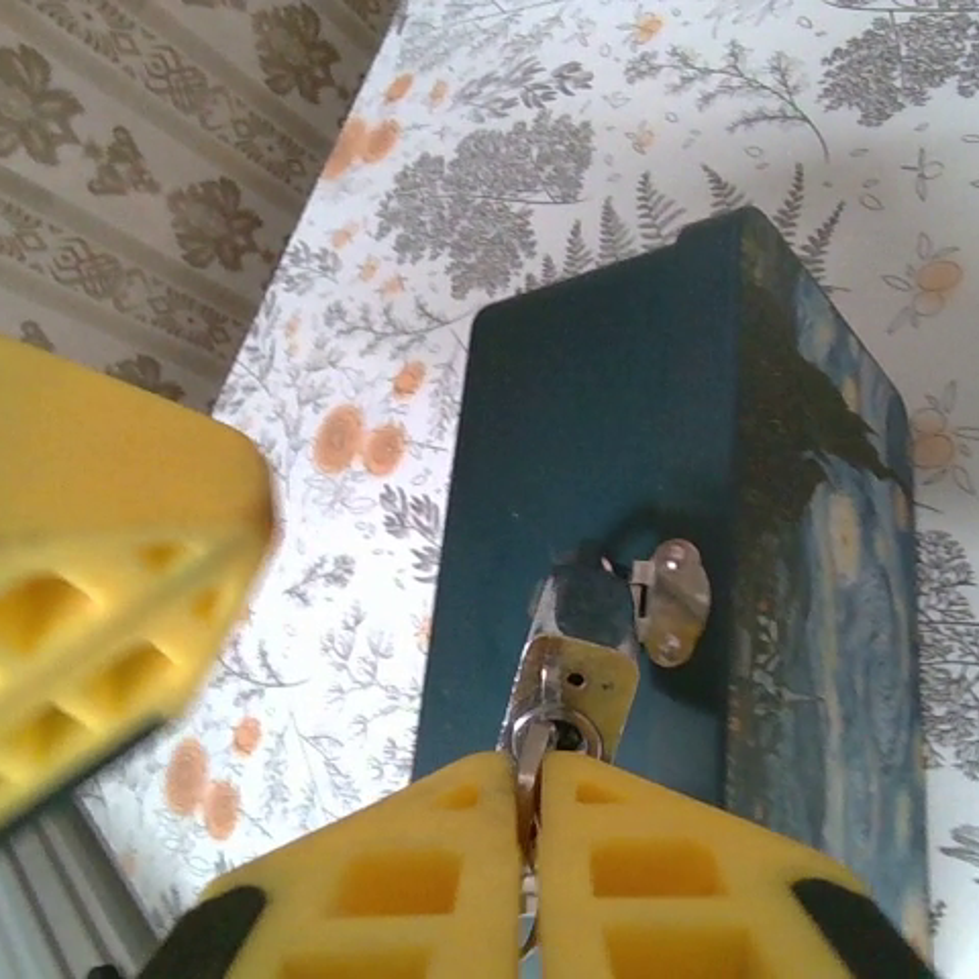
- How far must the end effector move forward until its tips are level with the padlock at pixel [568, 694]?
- 16 millimetres from the fingertips.
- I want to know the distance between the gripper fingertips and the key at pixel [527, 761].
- The fingertips are 9 millimetres from the key at pixel [527, 761].
